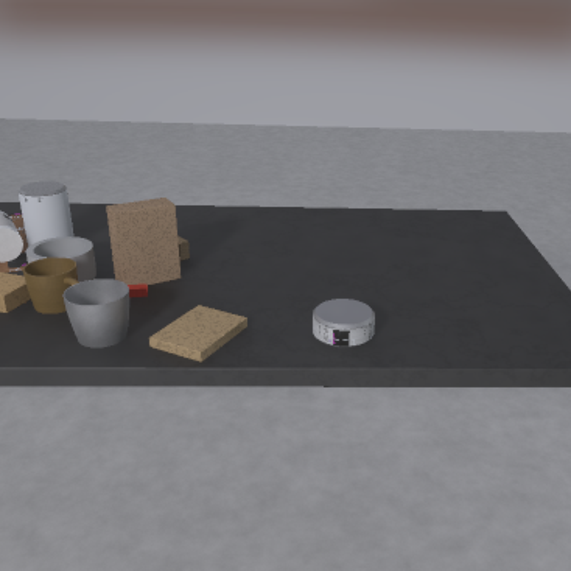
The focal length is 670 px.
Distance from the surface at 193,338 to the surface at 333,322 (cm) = 18 centimetres
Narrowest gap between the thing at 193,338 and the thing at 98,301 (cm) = 4 centimetres
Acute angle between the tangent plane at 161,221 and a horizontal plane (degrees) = 90 degrees
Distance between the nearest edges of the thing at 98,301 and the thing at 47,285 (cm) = 2 centimetres
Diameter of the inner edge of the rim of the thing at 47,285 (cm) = 7 centimetres
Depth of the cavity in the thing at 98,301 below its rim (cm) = 6 centimetres
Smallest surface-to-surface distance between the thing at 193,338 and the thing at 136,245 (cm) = 13 centimetres
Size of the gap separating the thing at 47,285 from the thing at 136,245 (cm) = 6 centimetres
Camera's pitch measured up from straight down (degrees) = 65 degrees
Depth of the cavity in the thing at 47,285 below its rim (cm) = 5 centimetres
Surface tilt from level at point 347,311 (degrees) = 0 degrees
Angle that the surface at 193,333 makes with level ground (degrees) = 0 degrees
